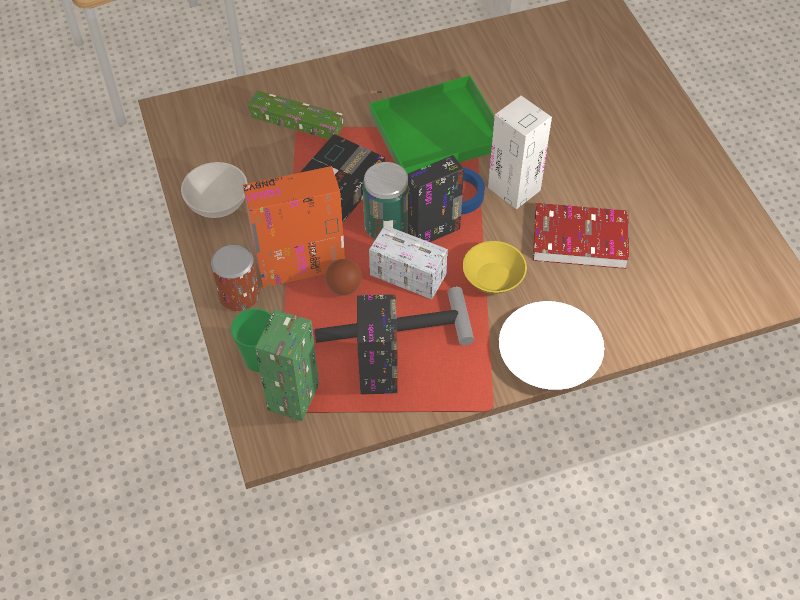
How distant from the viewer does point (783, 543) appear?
8.221 feet

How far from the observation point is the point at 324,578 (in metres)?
2.462

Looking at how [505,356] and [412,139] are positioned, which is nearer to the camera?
[505,356]

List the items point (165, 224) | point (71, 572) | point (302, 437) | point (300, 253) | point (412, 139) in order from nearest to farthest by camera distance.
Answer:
point (302, 437)
point (300, 253)
point (412, 139)
point (71, 572)
point (165, 224)

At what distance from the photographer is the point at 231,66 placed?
11.112 feet

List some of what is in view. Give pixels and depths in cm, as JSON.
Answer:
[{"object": "can", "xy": [235, 277], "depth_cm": 193.9}]

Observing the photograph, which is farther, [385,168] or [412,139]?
[412,139]

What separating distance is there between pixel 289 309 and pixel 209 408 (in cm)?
77.1

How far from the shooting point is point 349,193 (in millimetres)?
2127

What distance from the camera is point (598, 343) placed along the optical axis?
196.1 cm

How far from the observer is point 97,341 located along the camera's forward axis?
9.252ft

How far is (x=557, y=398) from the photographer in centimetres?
272.1

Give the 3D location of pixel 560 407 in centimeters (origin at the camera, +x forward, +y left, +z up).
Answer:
(270.7, -38.9, -26.1)

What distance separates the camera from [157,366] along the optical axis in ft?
9.111

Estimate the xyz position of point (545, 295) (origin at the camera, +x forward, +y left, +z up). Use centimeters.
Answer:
(204.5, -26.7, 0.8)

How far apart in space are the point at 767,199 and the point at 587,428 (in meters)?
0.909

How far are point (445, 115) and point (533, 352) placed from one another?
59.3 cm

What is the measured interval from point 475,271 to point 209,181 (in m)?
0.555
